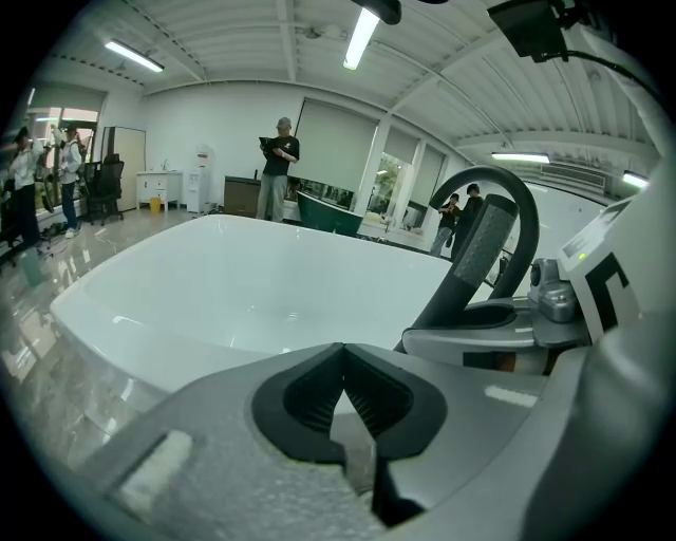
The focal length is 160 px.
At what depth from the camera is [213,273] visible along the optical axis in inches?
21.62

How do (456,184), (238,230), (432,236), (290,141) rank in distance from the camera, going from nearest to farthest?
1. (456,184)
2. (238,230)
3. (290,141)
4. (432,236)

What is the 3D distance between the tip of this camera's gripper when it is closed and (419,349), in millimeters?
59

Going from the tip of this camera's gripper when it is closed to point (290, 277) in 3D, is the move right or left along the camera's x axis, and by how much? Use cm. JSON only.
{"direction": "left", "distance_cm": 23.8}

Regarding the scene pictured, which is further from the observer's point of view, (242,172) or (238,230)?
(242,172)

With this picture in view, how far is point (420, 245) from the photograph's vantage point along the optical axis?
3810 millimetres

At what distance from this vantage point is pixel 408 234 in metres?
3.601

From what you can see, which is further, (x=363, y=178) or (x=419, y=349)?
(x=363, y=178)

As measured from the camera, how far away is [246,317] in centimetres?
66.5

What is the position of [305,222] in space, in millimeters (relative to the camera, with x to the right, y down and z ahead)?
(-583, -771, 2566)

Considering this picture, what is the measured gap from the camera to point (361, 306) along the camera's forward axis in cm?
83.9

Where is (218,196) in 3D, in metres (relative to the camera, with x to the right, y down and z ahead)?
(-2.351, -1.396, 2.466)

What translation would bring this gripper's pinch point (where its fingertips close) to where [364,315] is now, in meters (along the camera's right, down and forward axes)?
(0.124, 0.204, 0.741)

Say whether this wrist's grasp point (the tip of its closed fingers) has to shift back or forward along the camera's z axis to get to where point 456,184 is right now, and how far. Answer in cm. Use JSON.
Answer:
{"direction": "forward", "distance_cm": 10.1}

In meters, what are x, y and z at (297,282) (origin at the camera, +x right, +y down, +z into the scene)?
(-0.204, 0.066, 0.731)

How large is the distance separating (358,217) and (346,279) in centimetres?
206.2

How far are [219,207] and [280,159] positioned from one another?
150.5 centimetres

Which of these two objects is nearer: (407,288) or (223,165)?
(407,288)

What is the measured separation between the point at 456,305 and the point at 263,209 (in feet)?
8.381

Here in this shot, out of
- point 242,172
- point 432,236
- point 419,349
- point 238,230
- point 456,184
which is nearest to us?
point 419,349

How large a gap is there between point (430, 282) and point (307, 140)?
3173mm

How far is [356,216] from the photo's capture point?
2581 millimetres

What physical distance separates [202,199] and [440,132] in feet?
16.059

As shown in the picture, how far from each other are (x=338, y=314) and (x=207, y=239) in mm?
689

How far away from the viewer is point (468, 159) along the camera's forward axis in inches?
108.15

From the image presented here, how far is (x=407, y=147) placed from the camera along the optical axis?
2.752 metres

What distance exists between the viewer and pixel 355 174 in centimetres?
295.3
